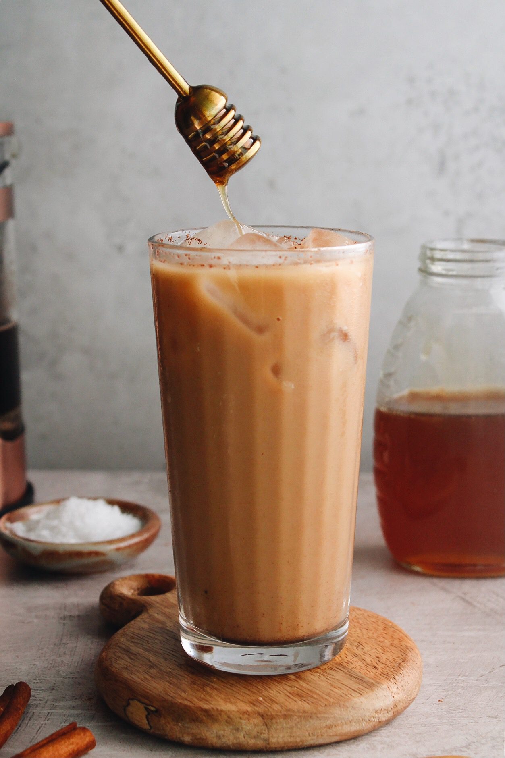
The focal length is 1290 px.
open gripper how much for the tall drinking glass seen at (261, 443) in m?
0.068 metres
what length is the glass base seen at (261, 653)
Measure in m.
0.056 metres
Which sits in front relative to the camera, the ice cube seen at (215, 235) or the white powder in bowl seen at (79, 523)?
the ice cube
real length of the white powder in bowl seen at (79, 523) in m?
0.060 metres
